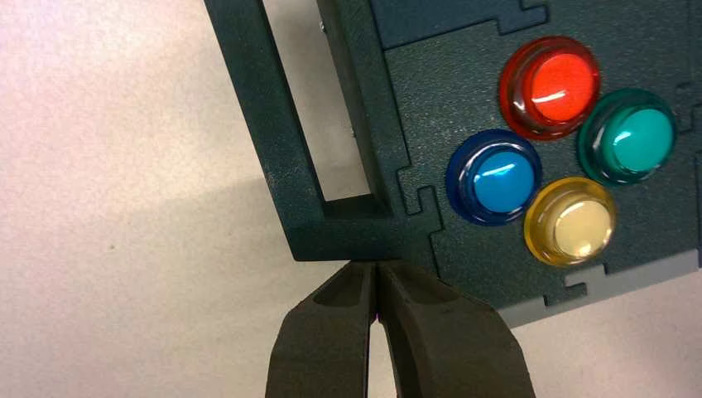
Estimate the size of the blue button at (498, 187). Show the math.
Actual span ≈ 2.0 cm
Opposite edges: (482, 204), (527, 159)
Apparent span = √((527 − 482)² + (204 − 159)²) = 64 px
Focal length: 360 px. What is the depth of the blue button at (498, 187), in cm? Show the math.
Depth = focal length × actual span ÷ apparent span = 360 × 2.0 ÷ 64 = 11.2 cm
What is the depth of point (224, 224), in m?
0.20
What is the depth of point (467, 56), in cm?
11.1
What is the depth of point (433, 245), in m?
0.12
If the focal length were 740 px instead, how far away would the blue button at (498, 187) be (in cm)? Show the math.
Depth = focal length × actual span ÷ apparent span = 740 × 2.0 ÷ 64 = 23.1 cm
